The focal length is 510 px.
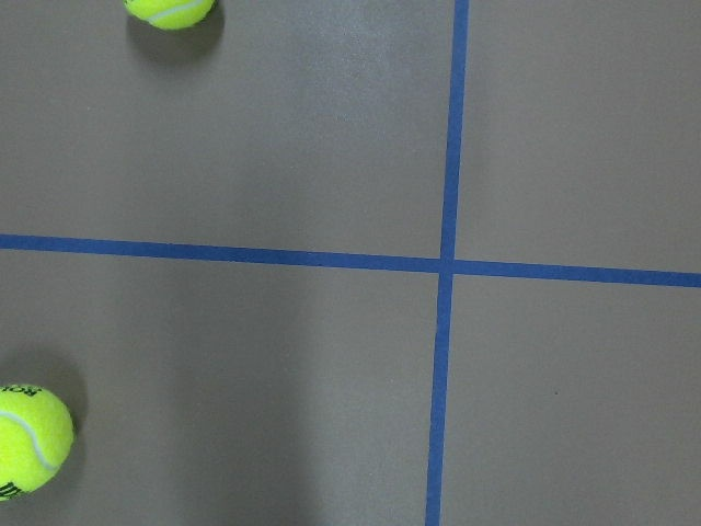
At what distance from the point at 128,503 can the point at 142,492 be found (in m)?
0.012

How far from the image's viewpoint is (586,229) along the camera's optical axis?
0.356 metres

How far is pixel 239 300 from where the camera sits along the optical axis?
35.3cm

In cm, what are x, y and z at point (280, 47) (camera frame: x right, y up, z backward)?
(-4.9, 15.0, -35.6)

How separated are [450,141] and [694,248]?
0.620 feet

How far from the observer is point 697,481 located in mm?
354

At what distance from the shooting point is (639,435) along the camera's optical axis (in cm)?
35.5

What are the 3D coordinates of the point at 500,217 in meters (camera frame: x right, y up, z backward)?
(0.105, 0.031, -0.355)

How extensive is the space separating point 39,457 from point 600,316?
0.373 m

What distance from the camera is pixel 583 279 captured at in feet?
1.166

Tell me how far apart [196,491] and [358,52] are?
1.074ft

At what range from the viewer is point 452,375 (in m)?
0.354

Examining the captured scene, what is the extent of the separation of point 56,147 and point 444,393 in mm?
321

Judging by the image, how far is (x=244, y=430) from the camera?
1.153ft

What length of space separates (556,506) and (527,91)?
293mm

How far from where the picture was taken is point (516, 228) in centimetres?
35.5

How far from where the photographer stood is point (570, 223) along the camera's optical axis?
1.168ft

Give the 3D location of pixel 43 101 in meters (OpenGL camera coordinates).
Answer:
(-0.215, 0.112, -0.353)
